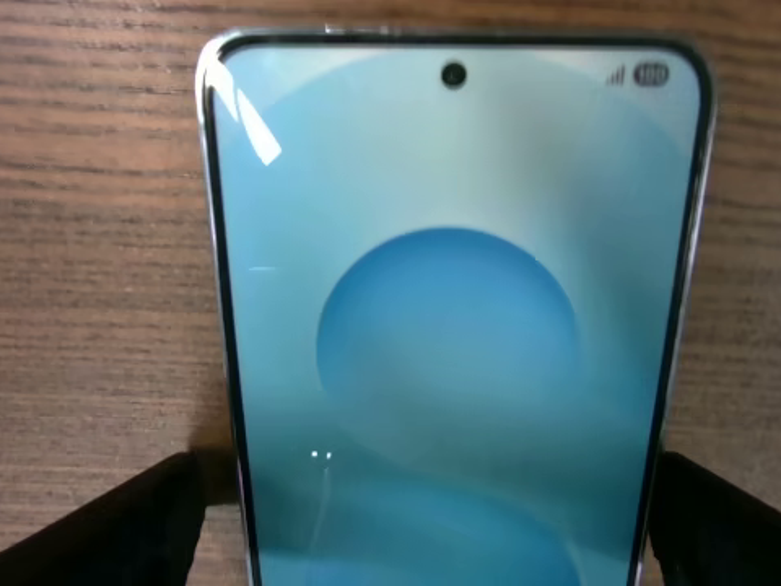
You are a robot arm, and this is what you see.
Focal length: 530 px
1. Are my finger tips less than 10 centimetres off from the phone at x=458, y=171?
Yes
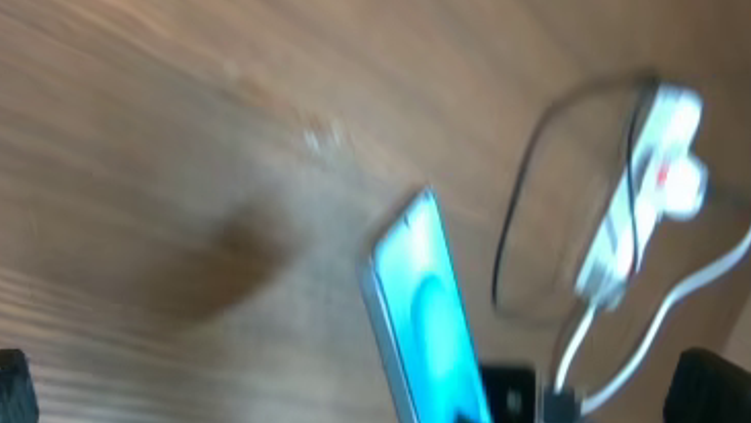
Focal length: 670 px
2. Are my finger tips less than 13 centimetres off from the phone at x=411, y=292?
No
